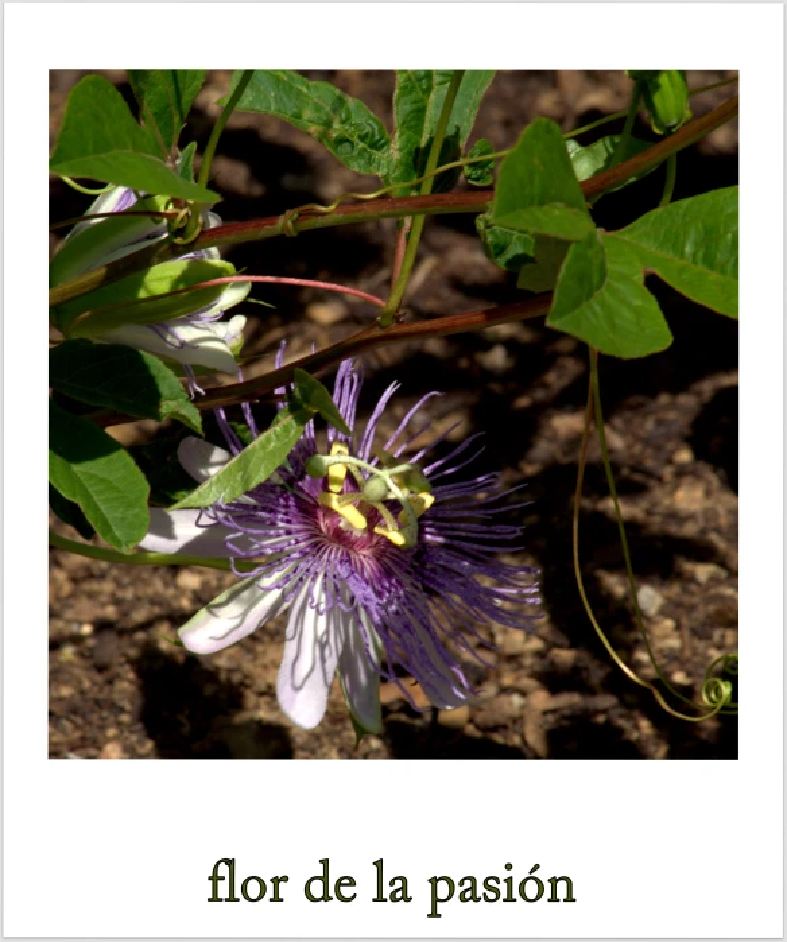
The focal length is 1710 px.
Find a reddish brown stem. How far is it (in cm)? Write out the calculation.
Pixel: (384, 209)
Opposite edges: (50, 295), (735, 112)
Apparent span = sqrt((735 - 50)^2 + (295 - 112)^2) = 709 px
Real span: about 11.3 cm
Depth = focal length * real span / apparent span = 1710 * 11.3 / 709 = 27.3 cm
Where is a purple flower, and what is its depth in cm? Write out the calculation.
Pixel: (356, 561)
Opposite edges: (151, 523), (537, 599)
Apparent span = sqrt((537 - 151)^2 + (599 - 523)^2) = 393 px
Real span: about 7.9 cm
Depth = focal length * real span / apparent span = 1710 * 7.9 / 393 = 34.4 cm
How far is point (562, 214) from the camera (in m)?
0.250
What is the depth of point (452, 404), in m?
0.456
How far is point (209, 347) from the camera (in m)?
0.316
